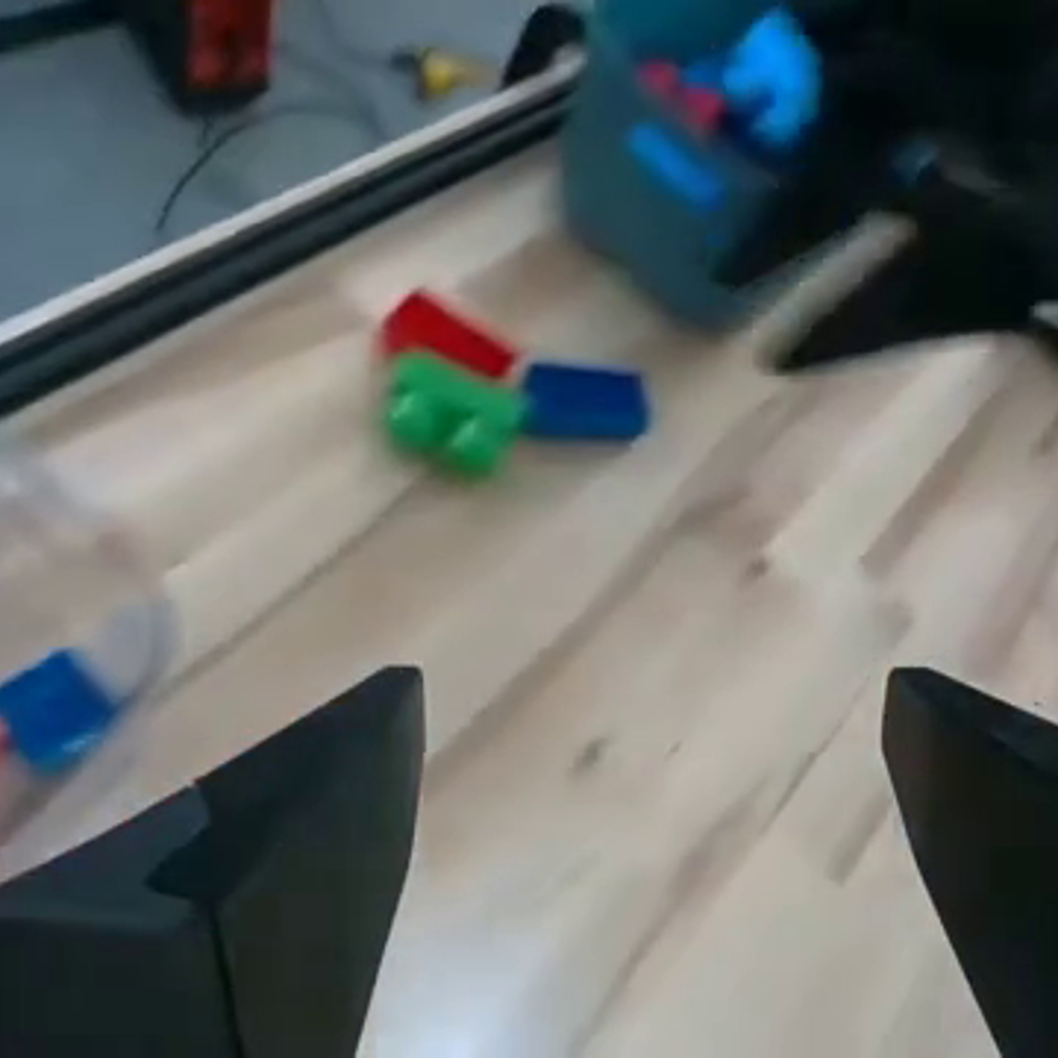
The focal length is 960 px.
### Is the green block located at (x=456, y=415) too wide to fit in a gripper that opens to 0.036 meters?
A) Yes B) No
A

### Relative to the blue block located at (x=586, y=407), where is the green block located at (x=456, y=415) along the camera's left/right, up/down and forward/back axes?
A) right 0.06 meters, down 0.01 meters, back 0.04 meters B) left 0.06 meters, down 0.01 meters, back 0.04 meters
B

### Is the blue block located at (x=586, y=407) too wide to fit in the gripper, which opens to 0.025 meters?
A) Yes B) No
A

